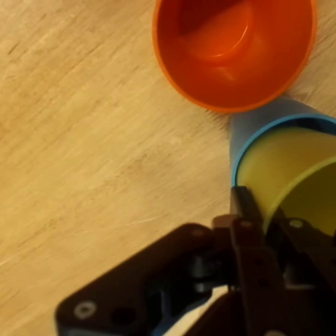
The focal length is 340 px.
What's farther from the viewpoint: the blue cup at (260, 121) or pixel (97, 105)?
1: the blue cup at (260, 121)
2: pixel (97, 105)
2
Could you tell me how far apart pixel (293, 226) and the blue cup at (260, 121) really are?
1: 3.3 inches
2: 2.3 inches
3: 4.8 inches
1
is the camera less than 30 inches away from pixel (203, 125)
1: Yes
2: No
1
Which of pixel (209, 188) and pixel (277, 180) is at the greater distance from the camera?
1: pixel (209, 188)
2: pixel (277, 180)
1
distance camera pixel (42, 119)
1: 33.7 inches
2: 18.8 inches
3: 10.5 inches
3
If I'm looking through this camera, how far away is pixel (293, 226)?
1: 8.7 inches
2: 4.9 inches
2
